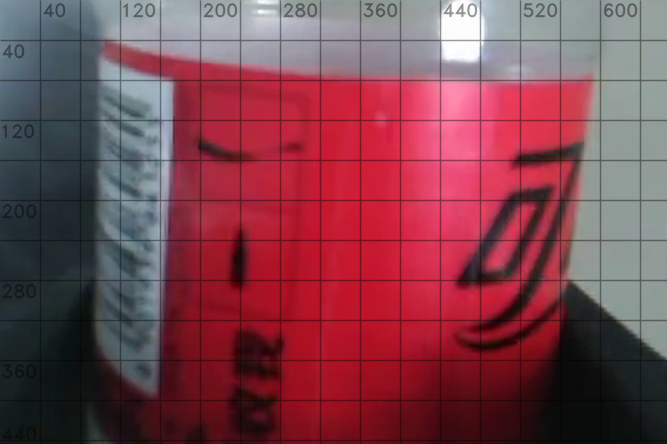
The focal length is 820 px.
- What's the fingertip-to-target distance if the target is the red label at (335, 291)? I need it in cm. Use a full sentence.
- The red label at (335, 291) is located 4 centimetres from the end effector's fingertips.
